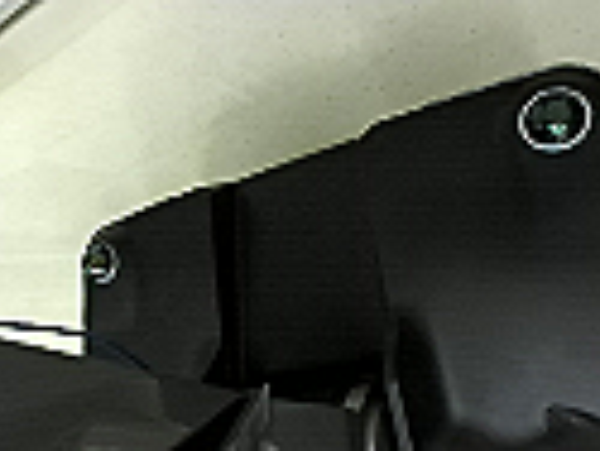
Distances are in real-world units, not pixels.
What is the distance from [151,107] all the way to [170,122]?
2.69 inches

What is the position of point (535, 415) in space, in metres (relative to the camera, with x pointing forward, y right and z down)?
(0.323, 0.184, 0.149)

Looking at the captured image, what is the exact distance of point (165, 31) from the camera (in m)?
0.96

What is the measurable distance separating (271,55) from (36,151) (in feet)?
2.29

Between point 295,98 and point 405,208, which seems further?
point 295,98

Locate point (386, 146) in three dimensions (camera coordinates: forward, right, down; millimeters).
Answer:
(413, 84, -77)

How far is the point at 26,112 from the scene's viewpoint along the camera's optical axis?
3.877 feet

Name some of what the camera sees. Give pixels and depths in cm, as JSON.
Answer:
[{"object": "pale speckled floor", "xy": [237, 98], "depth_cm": 86.2}]

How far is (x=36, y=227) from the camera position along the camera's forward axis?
1133mm

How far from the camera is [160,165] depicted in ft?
3.10

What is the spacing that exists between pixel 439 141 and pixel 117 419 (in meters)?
0.33

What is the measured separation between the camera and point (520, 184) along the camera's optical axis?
35.2 cm

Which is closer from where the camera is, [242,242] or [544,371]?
[544,371]

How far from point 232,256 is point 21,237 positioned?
0.88 m

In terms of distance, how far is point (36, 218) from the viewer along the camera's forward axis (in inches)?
44.70

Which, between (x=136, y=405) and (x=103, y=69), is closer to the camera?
(x=136, y=405)

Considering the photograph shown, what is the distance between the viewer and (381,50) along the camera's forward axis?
734 mm

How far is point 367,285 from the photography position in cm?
42.7
